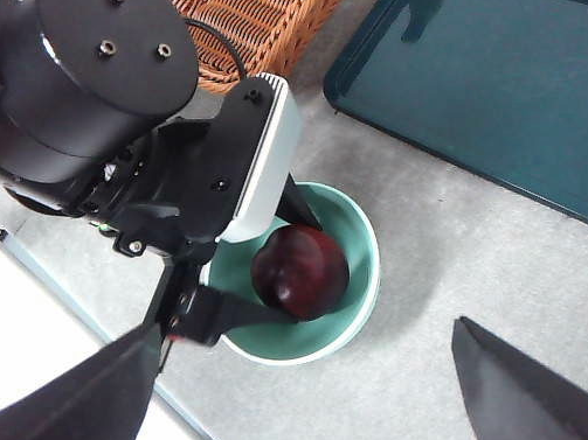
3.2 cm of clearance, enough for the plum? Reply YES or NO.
NO
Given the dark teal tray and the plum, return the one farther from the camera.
Between the dark teal tray and the plum, the one lying at greater depth is the dark teal tray.
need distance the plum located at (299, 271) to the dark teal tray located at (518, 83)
A string stretched from the plum to the dark teal tray would measure 21.4 cm.
